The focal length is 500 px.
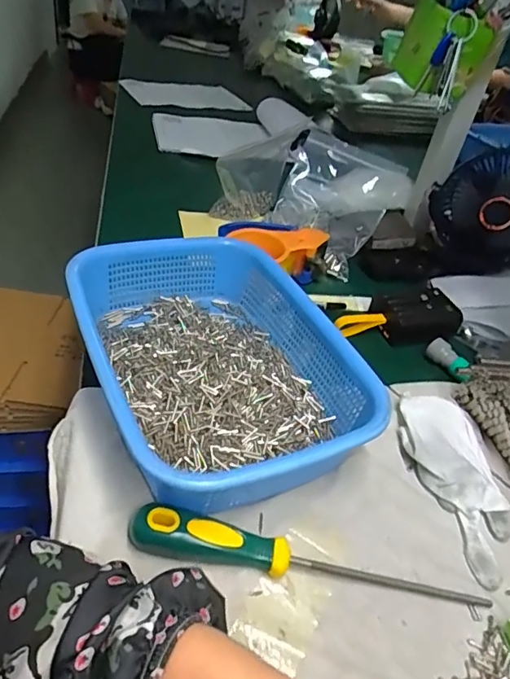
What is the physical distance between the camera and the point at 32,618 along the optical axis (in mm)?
241

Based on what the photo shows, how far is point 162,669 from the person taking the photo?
0.221 meters

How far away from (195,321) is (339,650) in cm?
31.4

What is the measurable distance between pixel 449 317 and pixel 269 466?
0.342 m

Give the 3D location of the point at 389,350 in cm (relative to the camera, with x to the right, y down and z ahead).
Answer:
(15.2, 1.2, 56.5)

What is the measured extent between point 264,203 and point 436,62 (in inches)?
13.54

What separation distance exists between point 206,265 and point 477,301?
0.342 metres

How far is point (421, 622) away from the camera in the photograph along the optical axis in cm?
33.6

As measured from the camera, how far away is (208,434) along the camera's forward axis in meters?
0.408

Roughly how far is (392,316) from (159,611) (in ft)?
1.389

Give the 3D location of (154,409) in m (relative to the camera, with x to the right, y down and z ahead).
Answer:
(-0.084, 0.059, 0.416)

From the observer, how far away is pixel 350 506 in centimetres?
39.4

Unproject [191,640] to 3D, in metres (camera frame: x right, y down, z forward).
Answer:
(-0.029, 0.138, 0.230)

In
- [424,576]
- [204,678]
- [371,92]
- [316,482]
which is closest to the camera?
[204,678]

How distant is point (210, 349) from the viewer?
475mm

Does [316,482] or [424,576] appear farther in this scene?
[316,482]

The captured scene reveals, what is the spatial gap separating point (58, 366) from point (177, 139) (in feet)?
1.805

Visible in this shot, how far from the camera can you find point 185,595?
0.256 metres

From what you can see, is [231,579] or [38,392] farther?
[38,392]

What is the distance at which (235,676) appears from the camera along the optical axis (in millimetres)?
217

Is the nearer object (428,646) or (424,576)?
(428,646)

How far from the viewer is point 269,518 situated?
372 mm

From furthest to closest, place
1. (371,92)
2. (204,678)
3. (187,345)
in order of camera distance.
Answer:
1. (371,92)
2. (187,345)
3. (204,678)
